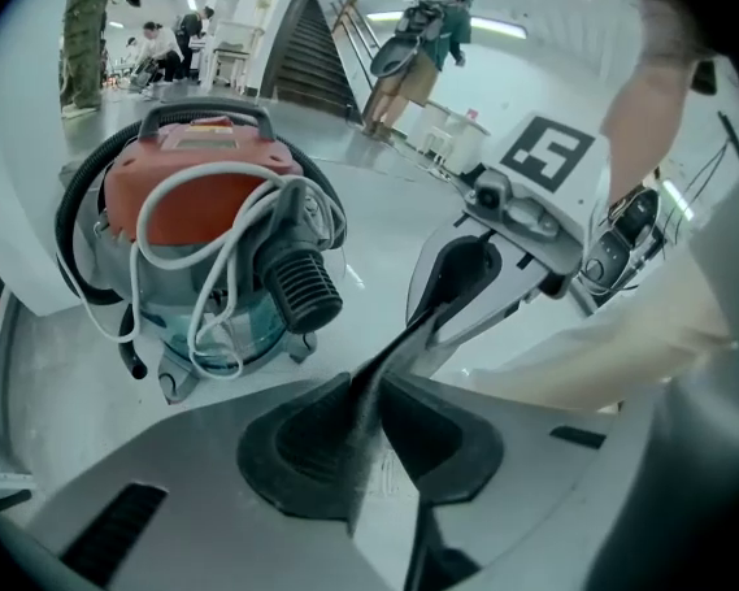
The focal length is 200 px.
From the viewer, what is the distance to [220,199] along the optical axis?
113 mm

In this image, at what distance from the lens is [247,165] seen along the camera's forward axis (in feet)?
0.327

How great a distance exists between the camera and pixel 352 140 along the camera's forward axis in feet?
3.297

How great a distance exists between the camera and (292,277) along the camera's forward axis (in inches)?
5.46

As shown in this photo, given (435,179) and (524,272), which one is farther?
(435,179)

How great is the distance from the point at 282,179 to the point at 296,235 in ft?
0.149

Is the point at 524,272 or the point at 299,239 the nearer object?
the point at 524,272

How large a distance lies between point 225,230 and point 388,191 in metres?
0.762

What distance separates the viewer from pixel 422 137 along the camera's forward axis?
89.71 inches

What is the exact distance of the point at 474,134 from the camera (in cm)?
195.7

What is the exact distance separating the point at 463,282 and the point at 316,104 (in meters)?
2.642

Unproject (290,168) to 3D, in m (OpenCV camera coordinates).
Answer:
(-0.068, -0.110, 0.142)

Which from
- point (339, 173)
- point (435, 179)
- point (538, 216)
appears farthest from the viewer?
point (435, 179)

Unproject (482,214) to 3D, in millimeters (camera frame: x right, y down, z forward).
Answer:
(92, -64, 139)

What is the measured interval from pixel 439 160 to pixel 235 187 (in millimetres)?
3149

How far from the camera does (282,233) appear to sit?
144 mm

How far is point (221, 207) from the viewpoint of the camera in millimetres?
117

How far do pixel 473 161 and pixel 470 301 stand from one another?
3.148 meters

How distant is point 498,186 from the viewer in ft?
0.375

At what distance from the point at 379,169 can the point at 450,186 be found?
0.890 meters

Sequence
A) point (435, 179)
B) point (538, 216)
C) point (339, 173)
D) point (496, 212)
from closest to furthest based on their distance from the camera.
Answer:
point (538, 216), point (496, 212), point (339, 173), point (435, 179)

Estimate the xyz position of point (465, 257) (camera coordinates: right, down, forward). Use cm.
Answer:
(8.5, -3.2, 16.2)

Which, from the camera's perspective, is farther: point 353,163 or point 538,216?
point 353,163
